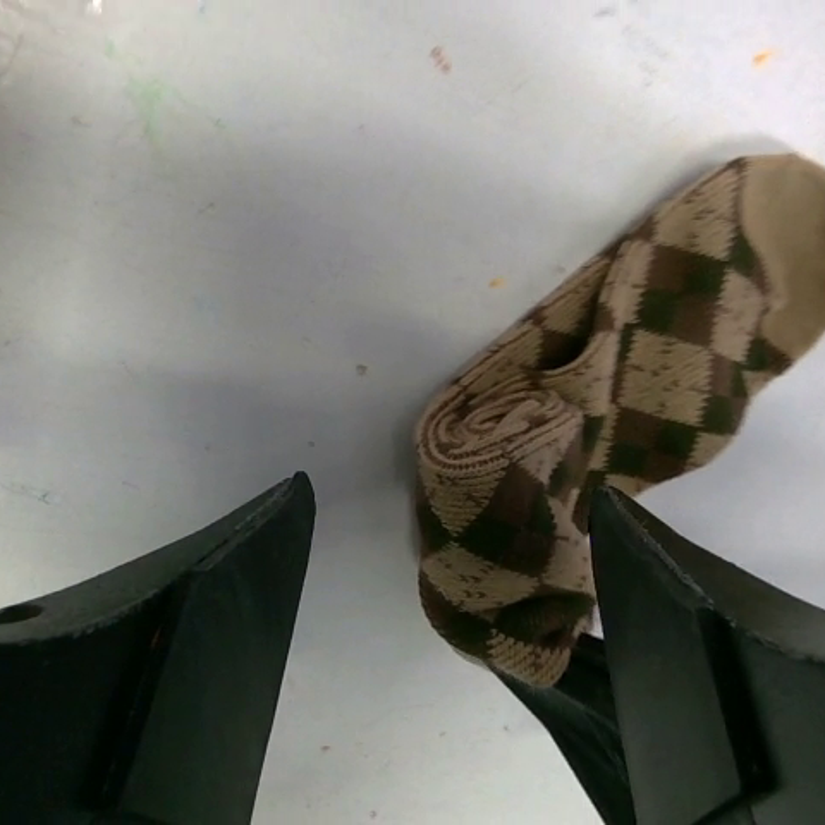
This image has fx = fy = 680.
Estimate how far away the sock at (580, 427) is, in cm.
20.3
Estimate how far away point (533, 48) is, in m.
0.165
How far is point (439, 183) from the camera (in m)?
0.165
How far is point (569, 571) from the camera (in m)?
0.174
